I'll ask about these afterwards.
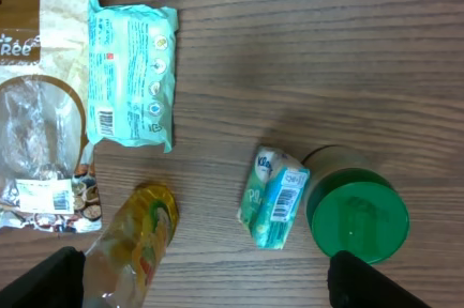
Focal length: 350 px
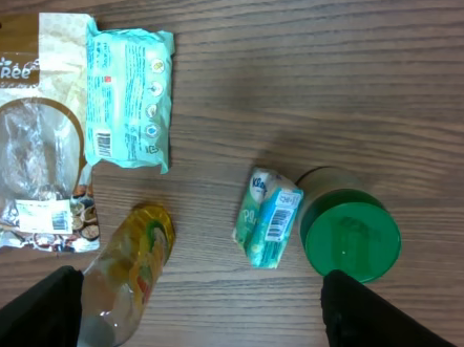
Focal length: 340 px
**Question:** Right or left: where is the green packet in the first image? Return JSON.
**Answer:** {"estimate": "left"}

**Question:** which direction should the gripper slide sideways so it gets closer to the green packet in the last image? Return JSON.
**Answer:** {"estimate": "left"}

